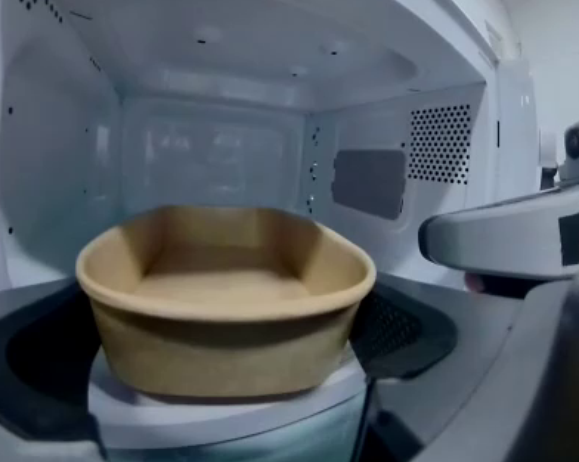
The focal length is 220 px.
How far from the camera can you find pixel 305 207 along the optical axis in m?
0.380

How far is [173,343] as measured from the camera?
71 mm

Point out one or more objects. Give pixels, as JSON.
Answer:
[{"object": "tan food container", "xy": [226, 303]}]

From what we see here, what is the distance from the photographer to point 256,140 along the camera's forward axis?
0.321 m

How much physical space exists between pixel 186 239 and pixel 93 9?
0.203 metres

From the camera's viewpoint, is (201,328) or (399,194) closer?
(201,328)

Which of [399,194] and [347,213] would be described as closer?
[399,194]

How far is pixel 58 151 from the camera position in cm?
10.0

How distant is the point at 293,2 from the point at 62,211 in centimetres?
22.3

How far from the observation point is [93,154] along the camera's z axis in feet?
0.550

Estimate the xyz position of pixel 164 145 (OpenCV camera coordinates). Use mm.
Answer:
(-168, -112, 254)

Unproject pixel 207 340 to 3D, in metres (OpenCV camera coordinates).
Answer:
(-0.026, 0.039, 0.073)

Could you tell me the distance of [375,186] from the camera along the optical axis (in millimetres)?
254

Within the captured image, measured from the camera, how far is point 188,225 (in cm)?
20.7

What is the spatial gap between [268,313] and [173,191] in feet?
0.897

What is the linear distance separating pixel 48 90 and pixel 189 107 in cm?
21.1

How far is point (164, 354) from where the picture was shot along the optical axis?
73 millimetres

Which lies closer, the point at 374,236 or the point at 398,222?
the point at 398,222
